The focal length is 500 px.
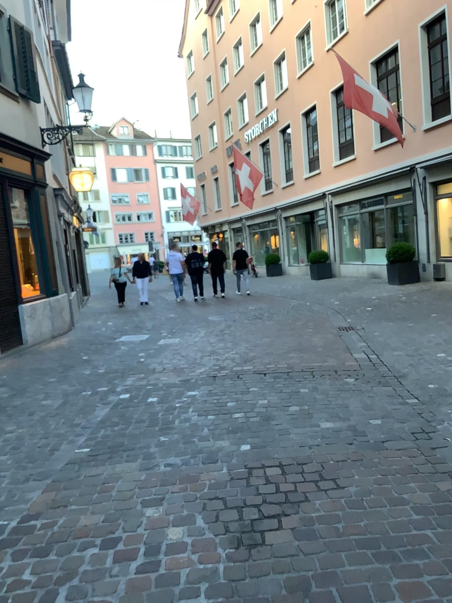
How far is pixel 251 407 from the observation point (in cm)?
419

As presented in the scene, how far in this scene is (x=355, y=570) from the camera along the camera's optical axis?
1991 millimetres

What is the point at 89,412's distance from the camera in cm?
447

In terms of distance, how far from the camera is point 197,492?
2750 millimetres

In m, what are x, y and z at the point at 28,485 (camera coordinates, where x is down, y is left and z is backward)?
(1.17, 1.21, -3.11)

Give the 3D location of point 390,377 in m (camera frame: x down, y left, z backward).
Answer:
(0.77, -1.56, -4.74)

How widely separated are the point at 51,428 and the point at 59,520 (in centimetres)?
160

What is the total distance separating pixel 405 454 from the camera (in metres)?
3.04

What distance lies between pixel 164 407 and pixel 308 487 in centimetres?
196

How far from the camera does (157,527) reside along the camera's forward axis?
2428 millimetres

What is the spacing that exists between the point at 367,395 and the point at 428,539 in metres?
2.14

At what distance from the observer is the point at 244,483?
2.81m

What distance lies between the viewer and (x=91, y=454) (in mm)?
3479

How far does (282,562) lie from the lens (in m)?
2.07

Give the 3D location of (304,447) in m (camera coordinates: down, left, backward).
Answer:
(0.98, -0.51, -3.26)
